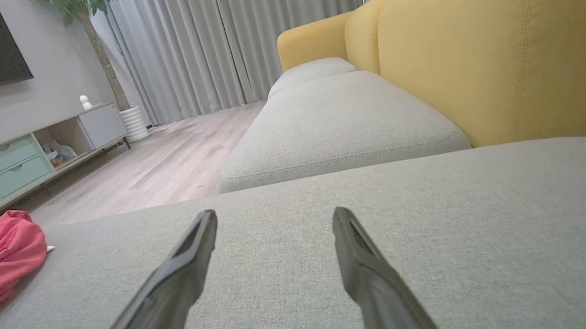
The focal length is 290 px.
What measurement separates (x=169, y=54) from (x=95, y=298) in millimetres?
3850

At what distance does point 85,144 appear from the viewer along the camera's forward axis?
2.41m

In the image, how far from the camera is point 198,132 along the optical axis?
9.351ft

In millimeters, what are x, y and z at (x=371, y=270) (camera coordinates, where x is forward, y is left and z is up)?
(77, -22, -29)

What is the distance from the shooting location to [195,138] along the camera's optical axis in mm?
2587

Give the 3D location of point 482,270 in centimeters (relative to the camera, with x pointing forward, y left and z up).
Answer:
(22.7, -14.9, -8.3)

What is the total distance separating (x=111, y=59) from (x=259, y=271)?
156.23 inches

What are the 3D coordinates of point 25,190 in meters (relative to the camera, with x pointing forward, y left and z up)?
(1.752, 1.805, -0.166)

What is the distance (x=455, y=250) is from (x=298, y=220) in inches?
6.11

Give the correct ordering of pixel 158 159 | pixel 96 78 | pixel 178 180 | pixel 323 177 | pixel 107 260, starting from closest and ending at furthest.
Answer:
pixel 107 260, pixel 323 177, pixel 178 180, pixel 158 159, pixel 96 78

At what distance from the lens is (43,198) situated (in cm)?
200.5

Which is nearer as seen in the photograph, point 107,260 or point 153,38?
point 107,260

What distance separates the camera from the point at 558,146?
40.7cm

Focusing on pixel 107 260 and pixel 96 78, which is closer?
pixel 107 260

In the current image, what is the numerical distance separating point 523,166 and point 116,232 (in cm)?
56.7

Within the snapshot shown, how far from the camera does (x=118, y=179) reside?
6.671ft

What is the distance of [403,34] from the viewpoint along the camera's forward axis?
1.08 meters

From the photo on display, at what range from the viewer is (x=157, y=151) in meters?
2.50

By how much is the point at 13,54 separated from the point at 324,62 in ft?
8.02

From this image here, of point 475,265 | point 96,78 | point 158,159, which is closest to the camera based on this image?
point 475,265

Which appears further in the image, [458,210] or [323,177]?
[323,177]

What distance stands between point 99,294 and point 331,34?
271.5cm

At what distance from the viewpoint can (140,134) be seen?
10.429ft
